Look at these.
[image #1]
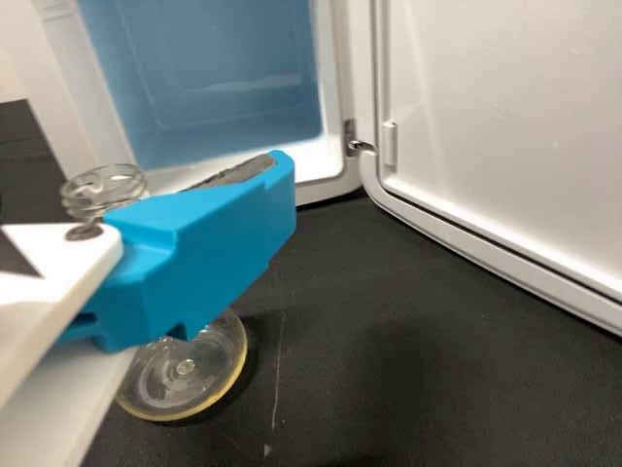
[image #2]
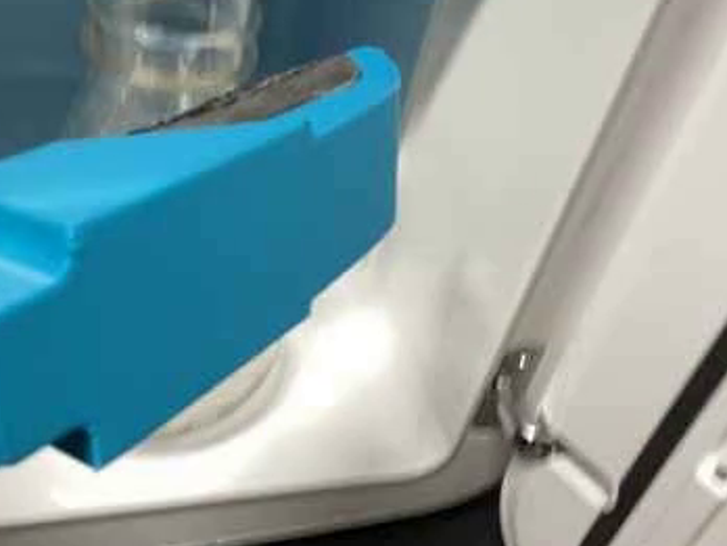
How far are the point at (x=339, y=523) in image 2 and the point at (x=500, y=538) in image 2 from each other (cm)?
5.2cm
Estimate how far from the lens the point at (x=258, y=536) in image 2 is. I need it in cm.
25.7cm
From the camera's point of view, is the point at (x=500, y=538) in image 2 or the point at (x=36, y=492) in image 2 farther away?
The point at (x=500, y=538) in image 2
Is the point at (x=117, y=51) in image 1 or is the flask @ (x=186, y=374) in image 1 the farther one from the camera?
The point at (x=117, y=51) in image 1
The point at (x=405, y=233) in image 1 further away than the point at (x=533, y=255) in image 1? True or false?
True
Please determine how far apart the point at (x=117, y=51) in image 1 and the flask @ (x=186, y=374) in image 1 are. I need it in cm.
37.3cm
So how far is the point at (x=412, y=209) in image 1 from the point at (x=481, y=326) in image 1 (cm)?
10.9cm
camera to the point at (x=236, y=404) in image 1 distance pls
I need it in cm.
23.9cm
